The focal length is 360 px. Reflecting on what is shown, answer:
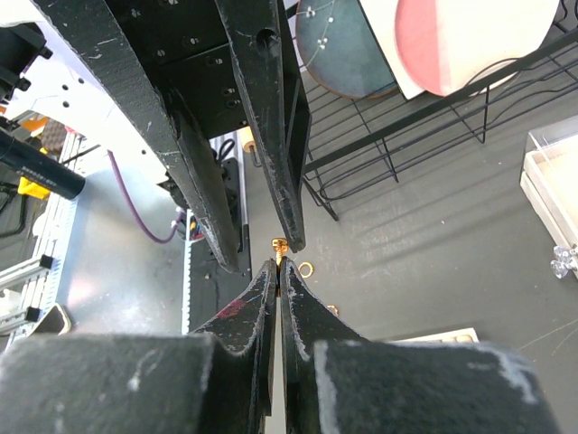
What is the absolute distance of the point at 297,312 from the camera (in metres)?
0.09

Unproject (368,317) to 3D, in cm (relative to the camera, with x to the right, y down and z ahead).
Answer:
(10.1, 12.3, 44.5)

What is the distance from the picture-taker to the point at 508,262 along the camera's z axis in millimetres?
402

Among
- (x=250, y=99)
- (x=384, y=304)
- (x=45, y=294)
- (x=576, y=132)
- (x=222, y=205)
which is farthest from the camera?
(x=45, y=294)

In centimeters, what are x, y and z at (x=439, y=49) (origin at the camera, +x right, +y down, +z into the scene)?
(20.9, -23.7, 48.7)

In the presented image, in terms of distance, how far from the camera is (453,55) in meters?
0.49

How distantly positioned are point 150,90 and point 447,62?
492mm

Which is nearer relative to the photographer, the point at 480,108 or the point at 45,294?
the point at 480,108

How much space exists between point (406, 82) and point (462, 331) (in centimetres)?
35.1

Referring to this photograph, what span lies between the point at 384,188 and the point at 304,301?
44.2 centimetres

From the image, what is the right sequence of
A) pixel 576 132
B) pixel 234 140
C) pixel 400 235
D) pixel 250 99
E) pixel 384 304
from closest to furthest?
pixel 250 99
pixel 576 132
pixel 384 304
pixel 400 235
pixel 234 140

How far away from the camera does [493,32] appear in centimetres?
47.4

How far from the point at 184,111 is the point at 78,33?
0.143ft

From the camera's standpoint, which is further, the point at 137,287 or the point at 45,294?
the point at 45,294

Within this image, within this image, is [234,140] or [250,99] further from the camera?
[234,140]

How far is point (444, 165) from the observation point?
0.49 metres

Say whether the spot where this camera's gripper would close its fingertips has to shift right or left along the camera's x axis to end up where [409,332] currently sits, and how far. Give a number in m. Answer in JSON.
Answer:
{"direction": "right", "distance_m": 0.147}

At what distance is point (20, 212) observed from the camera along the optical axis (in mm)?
2371

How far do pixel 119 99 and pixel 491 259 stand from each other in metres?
0.42

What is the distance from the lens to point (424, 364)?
33 millimetres

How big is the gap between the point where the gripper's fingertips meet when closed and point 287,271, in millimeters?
23

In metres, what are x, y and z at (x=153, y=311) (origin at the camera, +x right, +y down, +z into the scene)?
(-0.232, 0.156, 0.603)

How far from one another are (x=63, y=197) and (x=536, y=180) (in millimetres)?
971

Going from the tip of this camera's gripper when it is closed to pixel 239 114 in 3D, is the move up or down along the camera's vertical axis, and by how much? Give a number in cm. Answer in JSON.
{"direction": "up", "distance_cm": 7.4}

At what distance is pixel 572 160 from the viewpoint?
37.7 centimetres

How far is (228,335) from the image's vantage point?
7.3 centimetres

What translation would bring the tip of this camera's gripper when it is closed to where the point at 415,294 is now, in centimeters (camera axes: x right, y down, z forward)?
(15.9, 7.1, 28.3)
